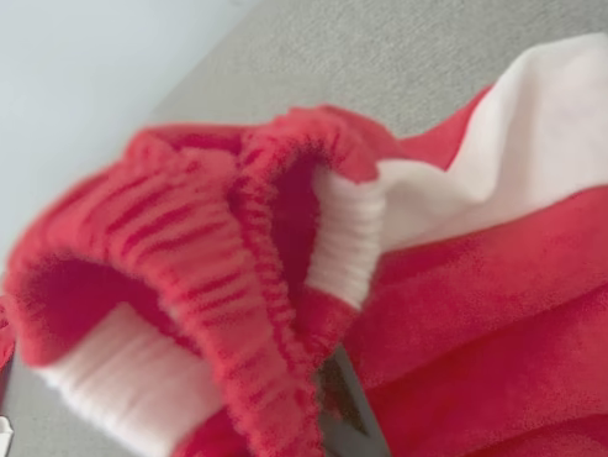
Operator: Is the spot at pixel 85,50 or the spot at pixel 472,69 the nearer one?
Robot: The spot at pixel 472,69.
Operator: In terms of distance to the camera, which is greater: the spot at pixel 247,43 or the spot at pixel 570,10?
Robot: The spot at pixel 247,43.
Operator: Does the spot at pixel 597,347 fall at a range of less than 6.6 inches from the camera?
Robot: Yes.
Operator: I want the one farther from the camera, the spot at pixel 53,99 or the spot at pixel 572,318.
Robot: The spot at pixel 53,99.
